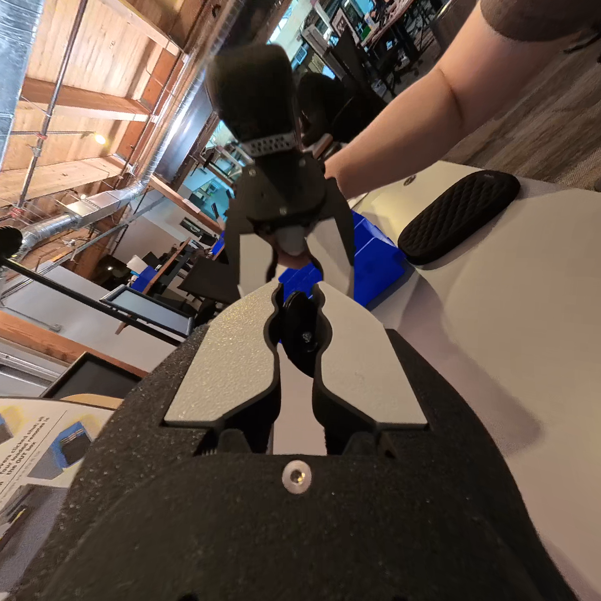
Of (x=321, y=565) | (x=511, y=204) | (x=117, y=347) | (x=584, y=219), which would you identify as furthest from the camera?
(x=117, y=347)

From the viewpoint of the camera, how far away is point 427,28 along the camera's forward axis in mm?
3938

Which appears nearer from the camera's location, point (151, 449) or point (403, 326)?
point (151, 449)

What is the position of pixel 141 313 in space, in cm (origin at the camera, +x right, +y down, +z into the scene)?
(-55.8, 4.7, 88.5)

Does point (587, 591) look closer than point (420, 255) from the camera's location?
Yes

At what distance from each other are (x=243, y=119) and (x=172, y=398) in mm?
149

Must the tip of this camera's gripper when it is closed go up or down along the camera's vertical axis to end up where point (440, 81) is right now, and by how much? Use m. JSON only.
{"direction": "up", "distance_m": 0.242}

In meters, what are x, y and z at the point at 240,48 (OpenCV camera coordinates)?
(-0.029, -0.121, 0.121)

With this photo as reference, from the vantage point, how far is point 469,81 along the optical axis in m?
0.276

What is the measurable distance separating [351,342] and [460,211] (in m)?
0.428

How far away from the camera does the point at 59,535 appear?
0.145 ft

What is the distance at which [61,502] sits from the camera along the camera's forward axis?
290 millimetres

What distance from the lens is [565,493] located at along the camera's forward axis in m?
0.185

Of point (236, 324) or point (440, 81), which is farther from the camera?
point (440, 81)

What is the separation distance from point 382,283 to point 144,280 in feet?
7.584

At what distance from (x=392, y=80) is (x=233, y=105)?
5.276 meters

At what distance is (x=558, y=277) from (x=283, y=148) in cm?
31.1

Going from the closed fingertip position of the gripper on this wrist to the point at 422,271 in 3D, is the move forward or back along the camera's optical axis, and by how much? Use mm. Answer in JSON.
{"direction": "forward", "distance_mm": 281}

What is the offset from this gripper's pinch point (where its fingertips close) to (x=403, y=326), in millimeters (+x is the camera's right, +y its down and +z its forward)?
(161, 47, 246)

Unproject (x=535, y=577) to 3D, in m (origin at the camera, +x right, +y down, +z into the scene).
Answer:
(0.038, 0.045, 0.041)

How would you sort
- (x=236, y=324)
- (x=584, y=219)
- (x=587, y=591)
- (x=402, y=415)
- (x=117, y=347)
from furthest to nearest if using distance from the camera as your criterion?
(x=117, y=347)
(x=584, y=219)
(x=587, y=591)
(x=236, y=324)
(x=402, y=415)

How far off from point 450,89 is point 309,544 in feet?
1.345

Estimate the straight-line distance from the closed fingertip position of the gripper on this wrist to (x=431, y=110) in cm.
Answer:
29.1

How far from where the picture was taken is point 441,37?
3.004 meters

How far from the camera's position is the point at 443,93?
0.285 meters

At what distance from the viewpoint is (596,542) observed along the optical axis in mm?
165

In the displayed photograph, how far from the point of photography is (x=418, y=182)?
0.594 m
